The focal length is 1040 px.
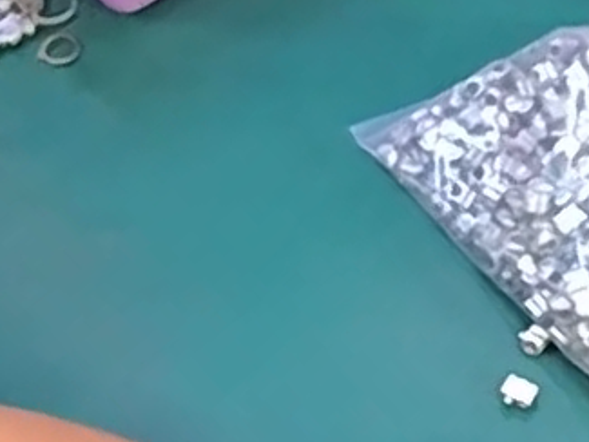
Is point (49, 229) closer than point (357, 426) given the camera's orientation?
No

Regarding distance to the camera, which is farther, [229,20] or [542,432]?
[229,20]

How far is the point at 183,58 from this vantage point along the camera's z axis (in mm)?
490

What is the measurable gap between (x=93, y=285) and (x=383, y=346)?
12.4 centimetres

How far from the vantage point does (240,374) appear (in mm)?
407

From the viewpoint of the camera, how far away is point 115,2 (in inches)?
19.05

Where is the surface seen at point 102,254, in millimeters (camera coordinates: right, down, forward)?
(-80, 14, 440)

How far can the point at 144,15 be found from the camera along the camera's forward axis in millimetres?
508

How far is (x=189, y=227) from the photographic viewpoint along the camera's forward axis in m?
0.441

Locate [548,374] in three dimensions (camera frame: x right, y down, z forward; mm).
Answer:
(94, 57, 380)

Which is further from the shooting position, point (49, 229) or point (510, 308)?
point (49, 229)

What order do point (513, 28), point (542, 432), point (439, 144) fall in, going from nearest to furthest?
1. point (542, 432)
2. point (439, 144)
3. point (513, 28)

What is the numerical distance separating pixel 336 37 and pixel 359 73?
0.077 ft

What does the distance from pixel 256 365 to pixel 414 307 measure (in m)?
0.066

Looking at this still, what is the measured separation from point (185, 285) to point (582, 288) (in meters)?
0.159

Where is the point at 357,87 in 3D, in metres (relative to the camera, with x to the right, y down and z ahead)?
(0.029, -0.059, 0.462)

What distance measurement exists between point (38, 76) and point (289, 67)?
0.387 feet

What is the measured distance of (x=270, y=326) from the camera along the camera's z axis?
1.358ft

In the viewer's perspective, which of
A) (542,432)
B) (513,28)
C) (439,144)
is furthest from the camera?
(513,28)

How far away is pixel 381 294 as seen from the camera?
41.0 cm

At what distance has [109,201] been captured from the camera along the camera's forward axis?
0.451m

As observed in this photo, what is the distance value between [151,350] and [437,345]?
11.4cm

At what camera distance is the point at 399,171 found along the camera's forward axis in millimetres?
429
